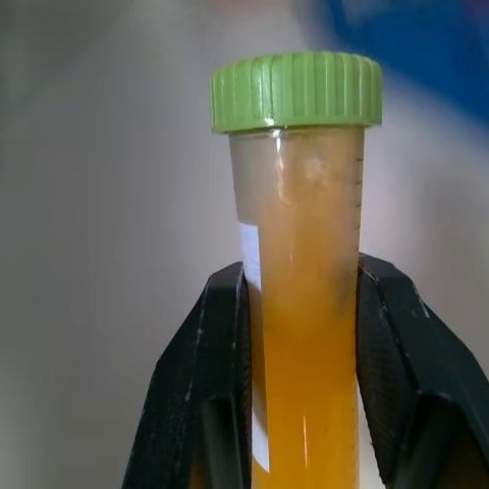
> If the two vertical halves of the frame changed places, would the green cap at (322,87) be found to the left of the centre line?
yes
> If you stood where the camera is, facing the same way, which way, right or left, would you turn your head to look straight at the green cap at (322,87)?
right
